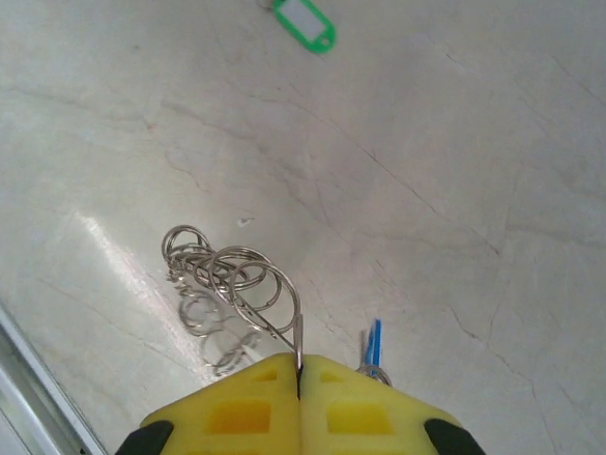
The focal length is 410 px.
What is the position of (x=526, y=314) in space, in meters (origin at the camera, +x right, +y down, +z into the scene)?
(0.139, 0.054, 0.255)

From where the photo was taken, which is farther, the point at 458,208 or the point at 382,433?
the point at 458,208

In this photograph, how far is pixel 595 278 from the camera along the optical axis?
254 mm

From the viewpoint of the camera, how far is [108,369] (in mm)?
263

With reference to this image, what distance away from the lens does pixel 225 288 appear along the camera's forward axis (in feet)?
0.853

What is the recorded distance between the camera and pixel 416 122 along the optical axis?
259mm

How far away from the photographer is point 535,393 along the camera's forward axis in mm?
254

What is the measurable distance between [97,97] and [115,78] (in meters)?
0.018

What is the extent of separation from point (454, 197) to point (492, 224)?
2.9 cm

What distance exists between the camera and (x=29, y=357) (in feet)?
0.869

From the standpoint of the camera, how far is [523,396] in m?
0.254

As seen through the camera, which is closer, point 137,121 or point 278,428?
point 278,428

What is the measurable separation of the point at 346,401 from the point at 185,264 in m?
0.209

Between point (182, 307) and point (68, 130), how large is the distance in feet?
0.463

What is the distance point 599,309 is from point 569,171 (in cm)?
8.7

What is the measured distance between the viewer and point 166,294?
26.2 centimetres

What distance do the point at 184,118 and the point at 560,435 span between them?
0.309m

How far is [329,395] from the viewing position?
7.2 centimetres

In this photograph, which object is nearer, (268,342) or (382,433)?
(382,433)

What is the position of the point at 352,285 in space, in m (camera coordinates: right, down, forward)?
(0.031, 0.037, 0.259)

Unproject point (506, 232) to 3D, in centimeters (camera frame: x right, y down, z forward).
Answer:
(12.6, 0.3, 25.6)
